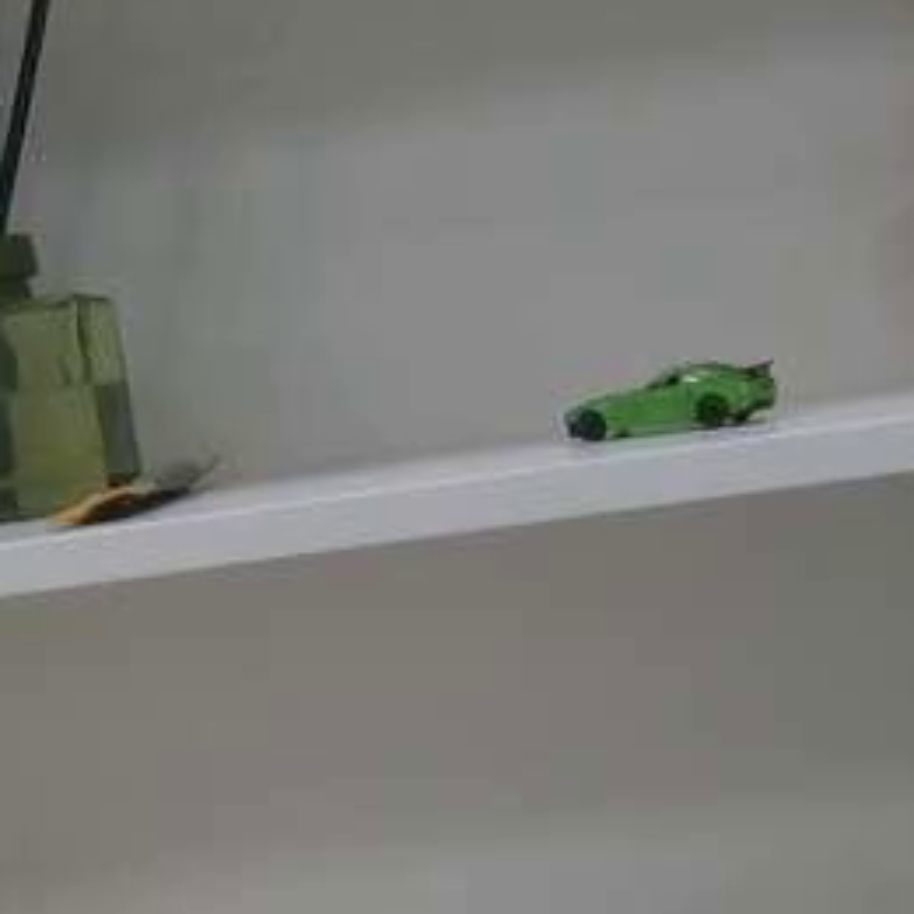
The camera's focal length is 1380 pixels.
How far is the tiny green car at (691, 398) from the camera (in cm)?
53.0
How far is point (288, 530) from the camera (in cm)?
46.7
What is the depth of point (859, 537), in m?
0.693
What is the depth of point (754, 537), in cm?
69.5
